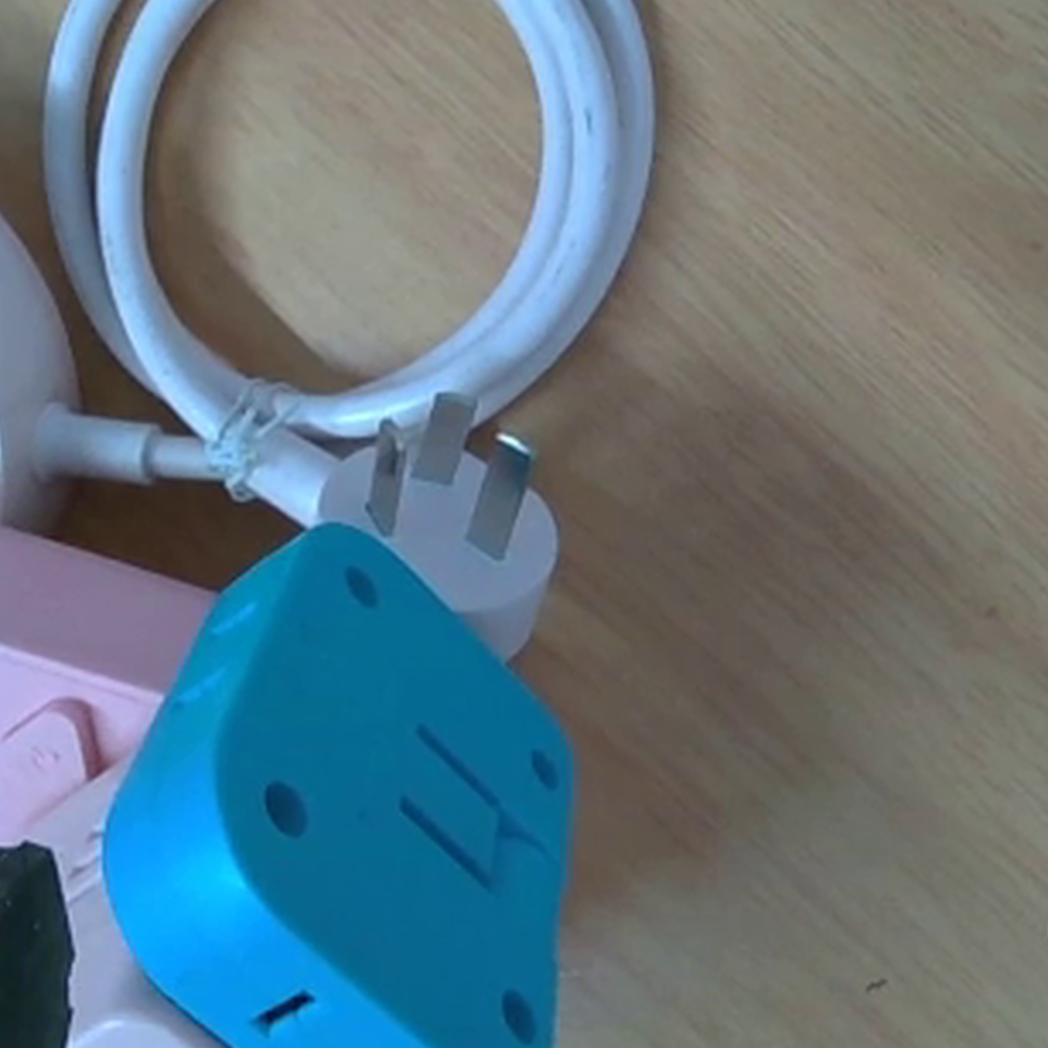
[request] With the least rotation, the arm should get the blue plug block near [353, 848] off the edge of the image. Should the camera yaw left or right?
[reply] Right
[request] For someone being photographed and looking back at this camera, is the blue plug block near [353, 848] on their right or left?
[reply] Right
